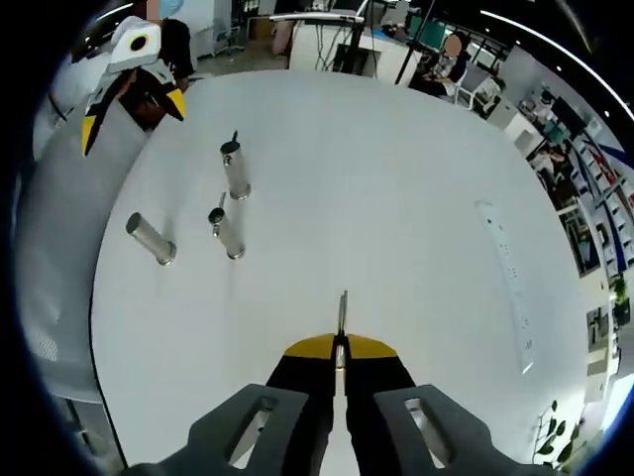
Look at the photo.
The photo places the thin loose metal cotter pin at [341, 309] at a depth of 17.4 cm.
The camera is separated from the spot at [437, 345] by 17.5 cm.
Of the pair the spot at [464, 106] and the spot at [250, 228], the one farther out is the spot at [464, 106].
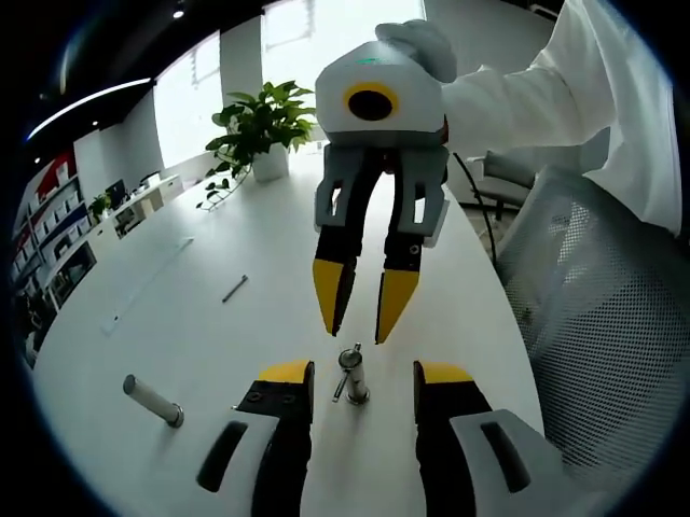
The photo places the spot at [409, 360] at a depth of 18.1 cm.
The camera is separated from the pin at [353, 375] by 12.2 cm.
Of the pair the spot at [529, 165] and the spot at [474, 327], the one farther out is the spot at [529, 165].
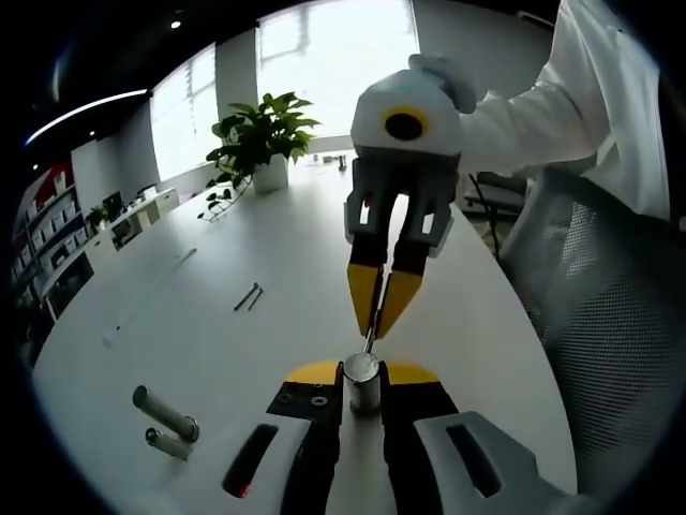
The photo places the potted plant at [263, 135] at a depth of 61.6 cm.
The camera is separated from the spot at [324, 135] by 213.2 cm.
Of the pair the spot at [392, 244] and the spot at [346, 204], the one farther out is the spot at [392, 244].
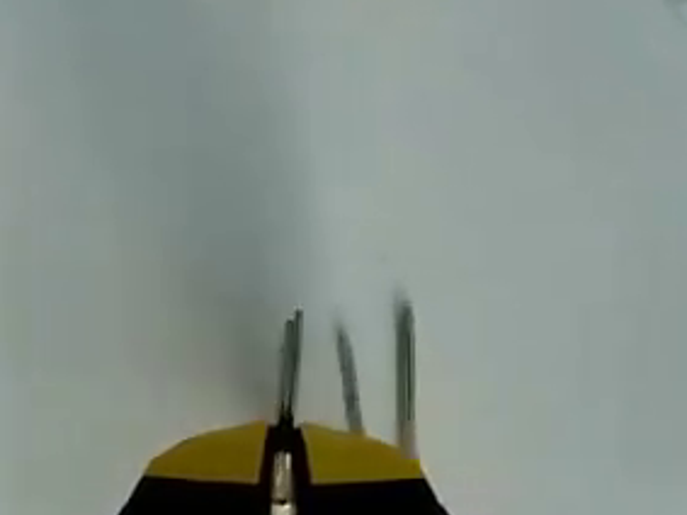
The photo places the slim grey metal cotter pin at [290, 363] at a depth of 13.5 cm.
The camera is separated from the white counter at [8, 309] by 11.6 cm.
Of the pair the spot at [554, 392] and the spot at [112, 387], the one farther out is the spot at [554, 392].
